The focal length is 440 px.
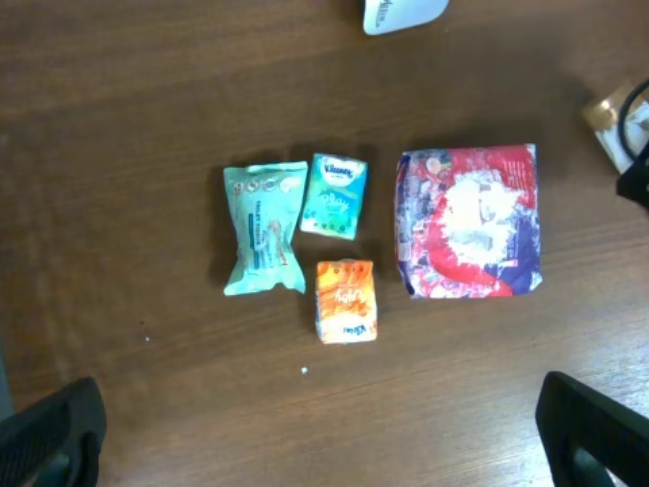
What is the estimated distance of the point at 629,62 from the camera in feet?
1.557

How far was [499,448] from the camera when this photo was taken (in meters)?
0.431

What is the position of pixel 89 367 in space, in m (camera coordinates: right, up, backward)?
(-0.221, -0.117, -0.411)

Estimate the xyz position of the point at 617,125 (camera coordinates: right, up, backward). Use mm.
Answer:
(289, 117, -430)

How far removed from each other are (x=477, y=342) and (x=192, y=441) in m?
0.293

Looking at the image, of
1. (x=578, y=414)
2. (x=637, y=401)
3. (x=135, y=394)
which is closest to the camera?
(x=578, y=414)

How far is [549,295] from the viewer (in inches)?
17.57

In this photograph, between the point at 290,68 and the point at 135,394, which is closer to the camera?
the point at 135,394

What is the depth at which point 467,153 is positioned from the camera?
1.310 feet

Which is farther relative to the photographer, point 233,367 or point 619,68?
point 619,68

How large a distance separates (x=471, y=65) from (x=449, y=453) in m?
0.397

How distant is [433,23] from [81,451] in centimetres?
49.4

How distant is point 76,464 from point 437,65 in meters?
0.470

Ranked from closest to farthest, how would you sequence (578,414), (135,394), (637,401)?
(578,414)
(135,394)
(637,401)

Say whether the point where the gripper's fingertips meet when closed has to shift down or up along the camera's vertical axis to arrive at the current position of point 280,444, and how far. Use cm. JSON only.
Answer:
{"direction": "down", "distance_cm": 15.8}

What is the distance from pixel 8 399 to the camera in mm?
398

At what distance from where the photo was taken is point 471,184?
0.387m

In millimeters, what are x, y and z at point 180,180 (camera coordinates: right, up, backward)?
(-142, 62, -432)

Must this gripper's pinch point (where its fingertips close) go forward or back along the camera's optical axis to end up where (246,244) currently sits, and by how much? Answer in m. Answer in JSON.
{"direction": "forward", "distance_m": 0.296}

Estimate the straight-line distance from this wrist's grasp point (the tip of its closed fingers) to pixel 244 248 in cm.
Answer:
30.8

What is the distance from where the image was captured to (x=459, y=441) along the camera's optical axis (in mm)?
429

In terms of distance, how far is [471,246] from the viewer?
0.386 metres

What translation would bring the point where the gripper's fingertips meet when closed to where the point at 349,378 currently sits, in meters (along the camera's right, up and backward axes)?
(0.025, -0.097, -0.331)

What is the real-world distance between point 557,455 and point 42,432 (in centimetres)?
9.7

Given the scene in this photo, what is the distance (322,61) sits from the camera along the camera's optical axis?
45.2cm

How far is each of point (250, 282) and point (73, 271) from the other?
0.575 feet
